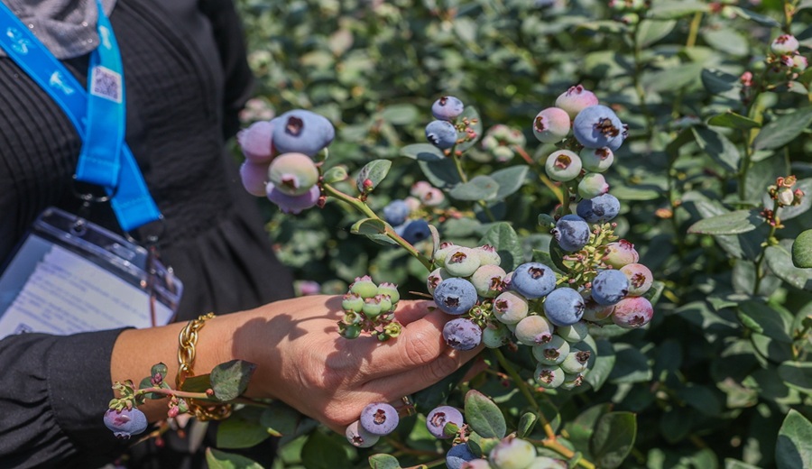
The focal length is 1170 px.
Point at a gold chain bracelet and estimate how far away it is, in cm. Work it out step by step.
Location: (189, 372)
Edges: (186, 325), (207, 419)
Size in the image = √((207 − 186)² + (419 − 325)²) = 96 px
True size ≈ 5.0 cm
Depth = focal length × true size / size in the image = 1170 × 5.0 / 96 = 60.9 cm
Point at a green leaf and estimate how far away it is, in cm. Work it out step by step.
Location: (728, 223)
Edges: (687, 230), (762, 218)
Size in the image = √((762 − 687)² + (230 − 218)²) = 76 px
True size ≈ 3.8 cm
Depth = focal length × true size / size in the image = 1170 × 3.8 / 76 = 58.5 cm
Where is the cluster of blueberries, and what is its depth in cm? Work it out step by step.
Location: (285, 158)
Edges: (273, 202), (299, 109)
Size in the image = √((299 − 273)² + (202 − 109)²) = 97 px
True size ≈ 3.9 cm
Depth = focal length × true size / size in the image = 1170 × 3.9 / 97 = 47.0 cm
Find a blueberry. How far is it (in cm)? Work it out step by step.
Location: (301, 132)
Edges: (273, 132), (335, 133)
Size in the image = √((335 − 273)² + (133 − 132)²) = 62 px
True size ≈ 2.5 cm
Depth = focal length × true size / size in the image = 1170 × 2.5 / 62 = 47.2 cm
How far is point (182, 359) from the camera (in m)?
0.604
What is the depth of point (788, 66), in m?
0.607
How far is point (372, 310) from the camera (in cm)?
51.2
